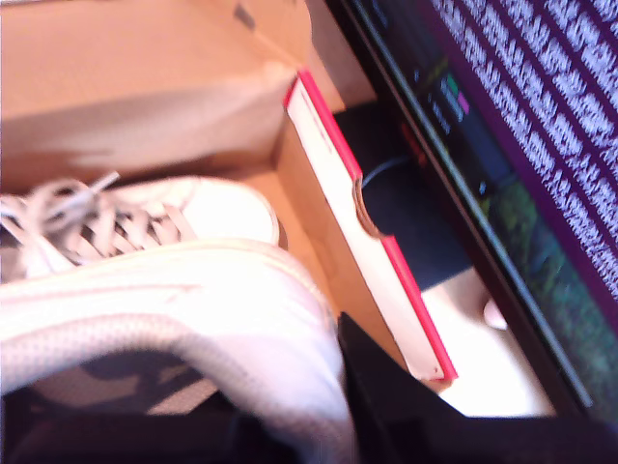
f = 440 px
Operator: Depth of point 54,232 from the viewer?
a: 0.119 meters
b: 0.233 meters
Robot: b
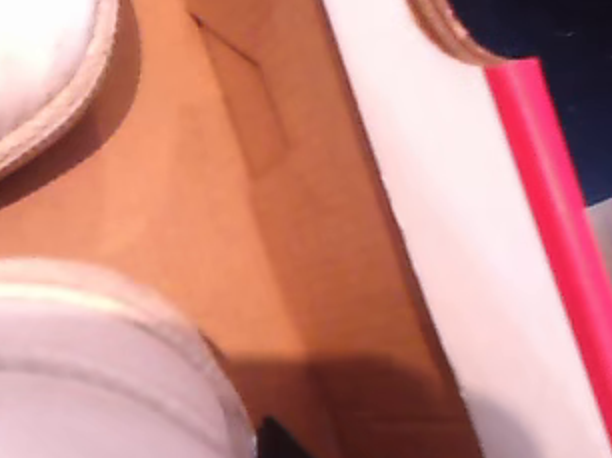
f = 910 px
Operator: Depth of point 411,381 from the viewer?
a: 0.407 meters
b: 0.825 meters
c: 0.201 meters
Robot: c
